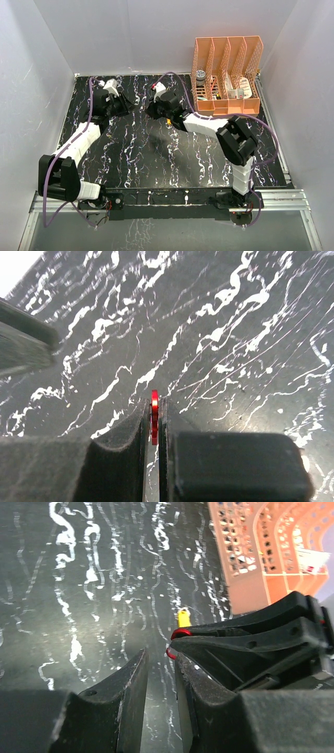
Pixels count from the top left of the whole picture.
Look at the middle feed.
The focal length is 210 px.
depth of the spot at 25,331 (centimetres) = 11.7
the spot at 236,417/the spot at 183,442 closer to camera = spot at 183,442
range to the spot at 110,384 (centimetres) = 30.0
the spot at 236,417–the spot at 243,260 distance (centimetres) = 22.3
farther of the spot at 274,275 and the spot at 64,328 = spot at 64,328
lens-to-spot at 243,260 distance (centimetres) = 29.3
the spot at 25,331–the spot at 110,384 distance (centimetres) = 18.6
